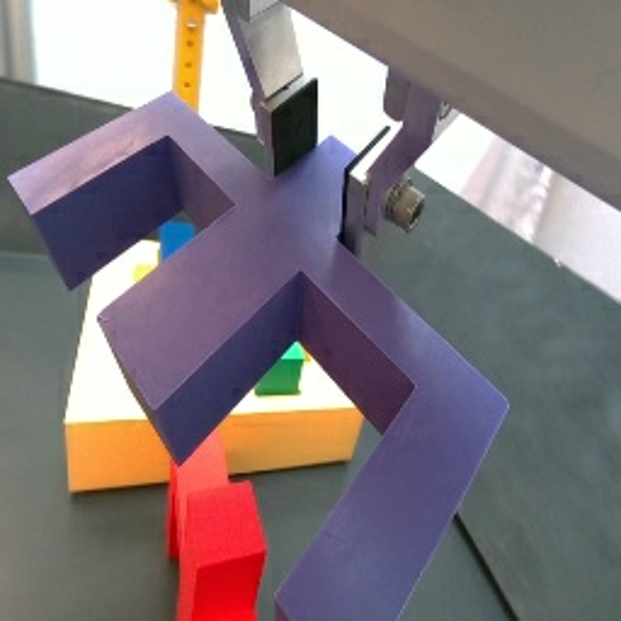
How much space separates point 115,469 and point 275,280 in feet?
0.723

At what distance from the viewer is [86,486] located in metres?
0.268

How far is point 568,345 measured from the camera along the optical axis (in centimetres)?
34.5

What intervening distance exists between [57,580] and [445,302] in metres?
0.406

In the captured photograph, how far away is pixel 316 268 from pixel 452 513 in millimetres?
63

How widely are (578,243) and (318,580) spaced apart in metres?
1.172

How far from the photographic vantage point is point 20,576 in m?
0.227

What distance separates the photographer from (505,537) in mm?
305

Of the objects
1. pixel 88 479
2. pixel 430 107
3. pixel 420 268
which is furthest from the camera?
pixel 420 268

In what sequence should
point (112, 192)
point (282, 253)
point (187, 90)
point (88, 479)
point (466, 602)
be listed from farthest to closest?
point (187, 90) → point (466, 602) → point (88, 479) → point (112, 192) → point (282, 253)

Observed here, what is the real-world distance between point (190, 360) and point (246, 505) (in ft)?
0.316

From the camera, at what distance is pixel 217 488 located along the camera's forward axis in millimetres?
179

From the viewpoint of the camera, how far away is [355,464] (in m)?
0.359

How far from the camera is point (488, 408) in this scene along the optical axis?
0.329 ft

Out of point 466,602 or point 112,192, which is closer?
point 112,192

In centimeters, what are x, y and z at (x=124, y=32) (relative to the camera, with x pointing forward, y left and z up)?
(51.7, 24.7, 28.7)

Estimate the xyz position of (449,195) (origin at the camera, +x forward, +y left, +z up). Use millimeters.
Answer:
(523, -203, 119)

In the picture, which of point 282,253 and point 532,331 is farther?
point 532,331

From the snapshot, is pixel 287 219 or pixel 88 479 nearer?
pixel 287 219

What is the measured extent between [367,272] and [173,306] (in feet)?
0.195

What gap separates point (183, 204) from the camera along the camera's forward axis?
164 millimetres

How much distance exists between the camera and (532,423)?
0.333m

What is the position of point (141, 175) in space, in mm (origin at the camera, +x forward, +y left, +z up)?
(148, 63, 39)
